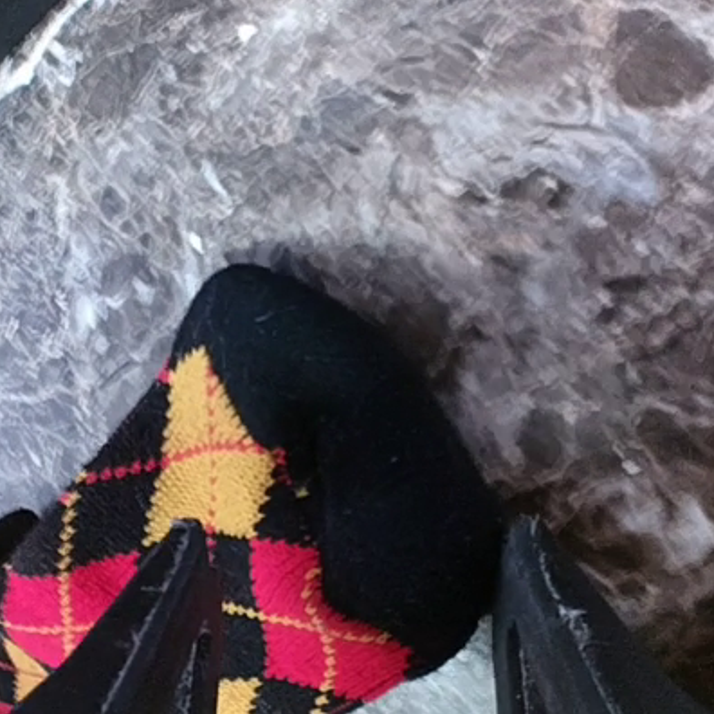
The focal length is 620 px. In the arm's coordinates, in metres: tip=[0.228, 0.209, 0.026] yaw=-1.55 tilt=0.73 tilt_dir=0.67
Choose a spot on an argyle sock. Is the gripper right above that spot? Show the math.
Argyle sock: at (285, 430)
Where the gripper would land: (394, 537)
Error right in the picture ≈ -0.021 m
Error up in the picture ≈ 0.014 m
Picture right, in the arm's axes = (cos(yaw), sin(yaw)) = (cos(-1.55), sin(-1.55)) = (0.021, -1.000)
Picture up, in the arm's axes = (-sin(yaw), cos(yaw)) = (1.000, 0.021)
Move = error right × picture right + error up × picture up = -0.021 × (0.021, -1.000) + 0.014 × (1.000, 0.021) = (0.014, 0.021) m
Target = tip + move = (0.228, 0.209) + (0.014, 0.021) = (0.242, 0.230) m
Distance to move = √(0.014² + 0.021²) = 0.025 m
Lined up (within 0.02 m)? 0.025 ≥ 0.02, so no
